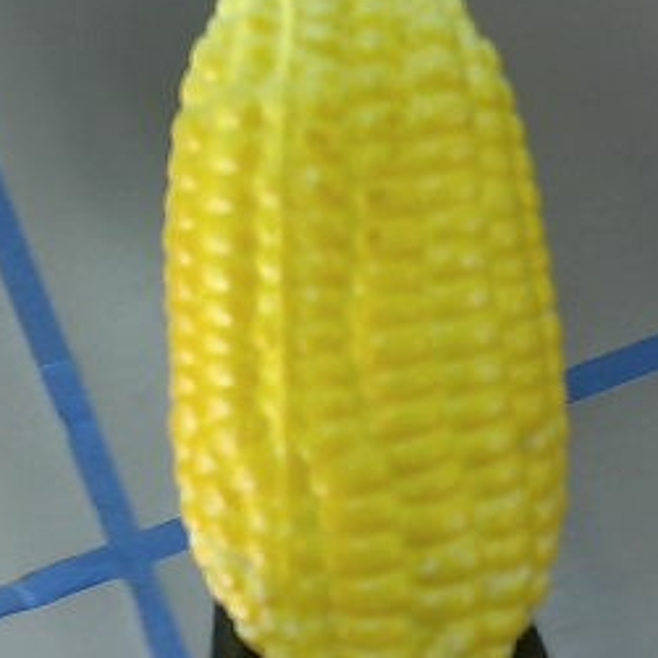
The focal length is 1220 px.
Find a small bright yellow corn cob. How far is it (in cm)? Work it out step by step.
Location: (365, 342)
Edges: (168, 306), (550, 295)
Size in pixels = √((550 - 168)² + (306 - 295)²) = 382 px
Physical size ≈ 4.3 cm
Depth = focal length × physical size / size in pixels = 1220 × 4.3 / 382 = 13.7 cm
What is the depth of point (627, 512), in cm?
35.0
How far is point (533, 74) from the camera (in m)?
0.34
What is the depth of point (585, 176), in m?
0.34
